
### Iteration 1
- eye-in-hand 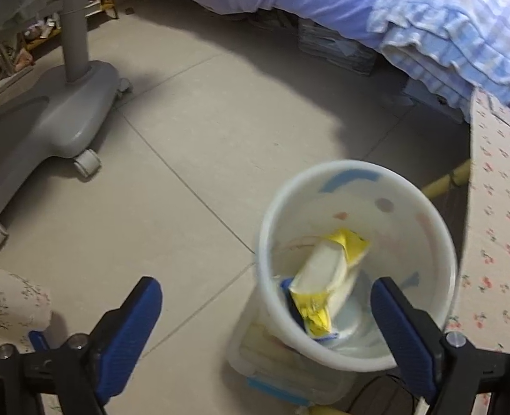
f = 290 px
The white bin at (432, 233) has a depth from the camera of 10 inches.
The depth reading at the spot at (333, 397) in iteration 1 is 12 inches.

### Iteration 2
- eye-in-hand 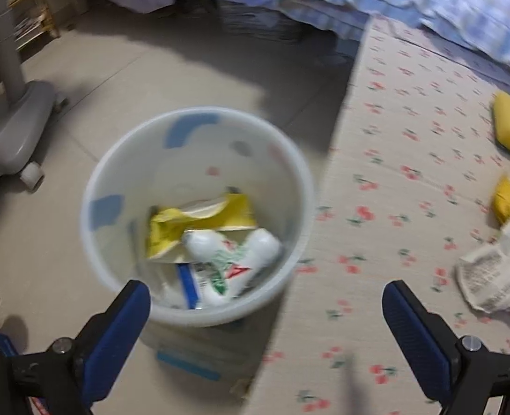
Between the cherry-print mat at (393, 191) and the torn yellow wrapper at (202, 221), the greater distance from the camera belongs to the torn yellow wrapper.
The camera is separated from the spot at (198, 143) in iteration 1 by 26 inches.
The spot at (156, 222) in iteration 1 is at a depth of 22 inches.
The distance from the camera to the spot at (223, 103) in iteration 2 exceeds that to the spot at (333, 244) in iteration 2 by 20 inches.
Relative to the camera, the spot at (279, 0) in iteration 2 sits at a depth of 17 inches.
